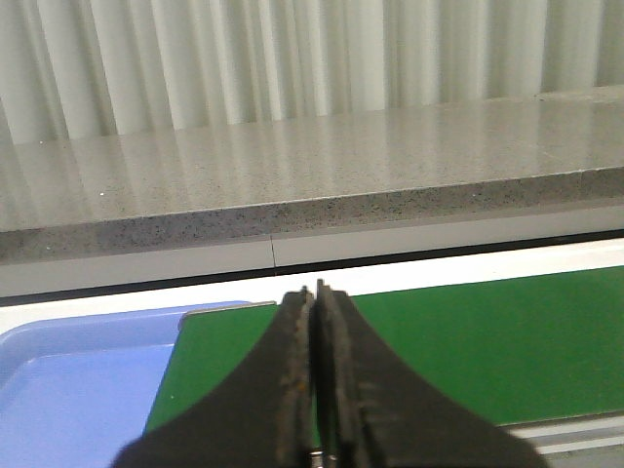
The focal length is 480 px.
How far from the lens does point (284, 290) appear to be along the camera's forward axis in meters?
0.535

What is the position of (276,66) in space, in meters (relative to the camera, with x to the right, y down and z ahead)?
(-0.073, -0.299, 0.976)

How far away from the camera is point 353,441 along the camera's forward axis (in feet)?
0.182

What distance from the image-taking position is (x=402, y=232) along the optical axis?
0.573 m

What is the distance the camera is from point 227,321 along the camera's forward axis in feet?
1.201

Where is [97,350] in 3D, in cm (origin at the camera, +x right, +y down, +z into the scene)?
(-19.9, 12.6, 45.1)

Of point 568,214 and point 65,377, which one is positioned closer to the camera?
point 65,377

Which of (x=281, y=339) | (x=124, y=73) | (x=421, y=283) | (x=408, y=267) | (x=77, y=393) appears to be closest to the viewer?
(x=281, y=339)

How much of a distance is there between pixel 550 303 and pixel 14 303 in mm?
560

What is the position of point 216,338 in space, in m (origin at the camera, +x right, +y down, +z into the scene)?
(-0.069, 0.089, 0.347)

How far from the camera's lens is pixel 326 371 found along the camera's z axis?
95mm

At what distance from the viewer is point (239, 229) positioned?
0.548m

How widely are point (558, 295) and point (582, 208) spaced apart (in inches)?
10.05

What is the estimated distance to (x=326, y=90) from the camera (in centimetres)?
99.5

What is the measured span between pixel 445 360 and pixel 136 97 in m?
0.878

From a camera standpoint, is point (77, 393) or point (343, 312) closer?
point (343, 312)

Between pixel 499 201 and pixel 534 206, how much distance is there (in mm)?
44

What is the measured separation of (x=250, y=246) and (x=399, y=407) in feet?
1.652

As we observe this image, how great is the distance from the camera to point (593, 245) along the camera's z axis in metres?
0.572

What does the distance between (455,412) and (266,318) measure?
31.1 centimetres

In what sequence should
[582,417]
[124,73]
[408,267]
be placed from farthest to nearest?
[124,73] → [408,267] → [582,417]

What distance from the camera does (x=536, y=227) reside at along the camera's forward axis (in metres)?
0.581

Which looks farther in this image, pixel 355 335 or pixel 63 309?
pixel 63 309
